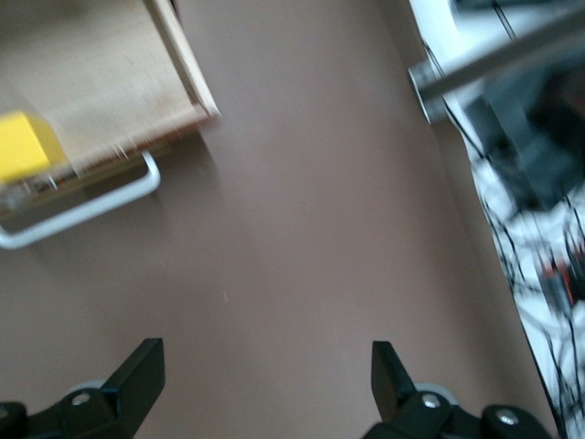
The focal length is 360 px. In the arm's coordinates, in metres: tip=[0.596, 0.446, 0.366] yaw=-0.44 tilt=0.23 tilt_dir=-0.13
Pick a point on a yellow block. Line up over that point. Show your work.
Yellow block: at (31, 150)
Spot straight below the gripper: (230, 250)
Offset right in the picture ≈ -0.182 m
Offset up in the picture ≈ 0.120 m
Picture right, in the arm's axes = (cos(yaw), sin(yaw)) = (cos(-0.44), sin(-0.44)) = (0.905, -0.426)
Picture up, in the arm's axes = (-sin(yaw), cos(yaw)) = (0.426, 0.905)
Move = offset right * picture right + offset up * picture up = -0.182 * (0.905, -0.426) + 0.120 * (0.426, 0.905) = (-0.114, 0.186) m
Target = tip + move = (0.596, 0.446) + (-0.114, 0.186) = (0.482, 0.632) m
Distance to move = sqrt((-0.114)^2 + 0.186^2) = 0.218 m
Lined up already (within 0.02 m)? 0.218 >= 0.02, so no
